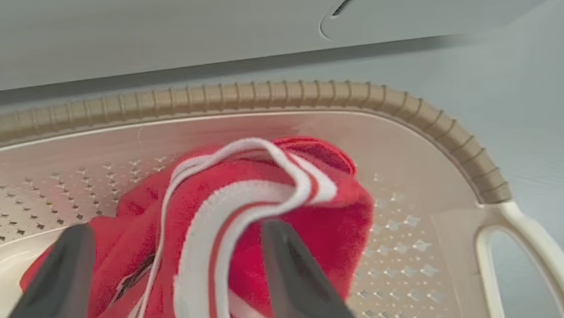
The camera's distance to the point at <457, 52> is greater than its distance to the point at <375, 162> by 178 mm.
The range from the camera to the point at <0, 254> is 214 mm.
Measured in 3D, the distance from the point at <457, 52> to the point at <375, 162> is 214 mm.
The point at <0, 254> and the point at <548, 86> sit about 415 mm from each other.
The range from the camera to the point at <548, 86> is 423 mm.
